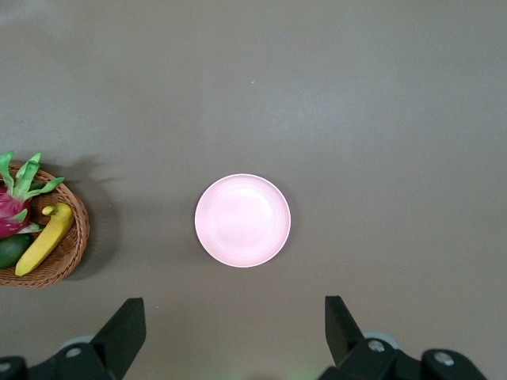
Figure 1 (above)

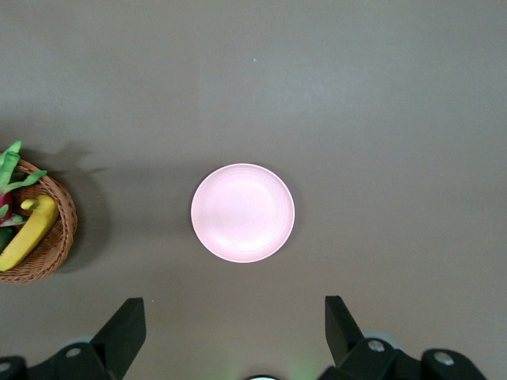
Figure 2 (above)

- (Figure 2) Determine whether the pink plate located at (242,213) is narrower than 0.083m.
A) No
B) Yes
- A
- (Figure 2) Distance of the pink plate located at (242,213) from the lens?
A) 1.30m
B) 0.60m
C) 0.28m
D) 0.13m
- B
